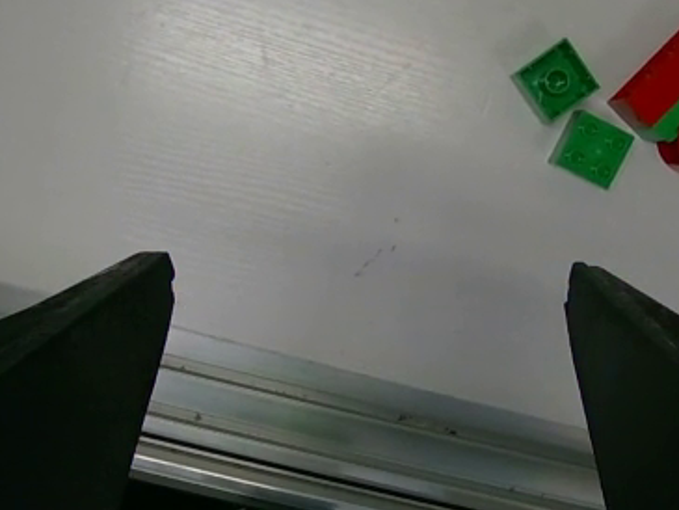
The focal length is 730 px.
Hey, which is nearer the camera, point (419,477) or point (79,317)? Point (79,317)
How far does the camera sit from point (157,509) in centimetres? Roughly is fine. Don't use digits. Forty-three centimetres
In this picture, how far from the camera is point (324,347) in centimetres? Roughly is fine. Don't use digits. Forty-two centimetres
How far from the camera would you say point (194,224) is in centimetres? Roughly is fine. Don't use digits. Forty-one centimetres
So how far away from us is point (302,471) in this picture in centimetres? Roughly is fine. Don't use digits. Forty-four centimetres
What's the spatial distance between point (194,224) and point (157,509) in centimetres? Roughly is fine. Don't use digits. Sixteen centimetres
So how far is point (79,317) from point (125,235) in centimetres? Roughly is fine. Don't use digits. Thirty-one centimetres
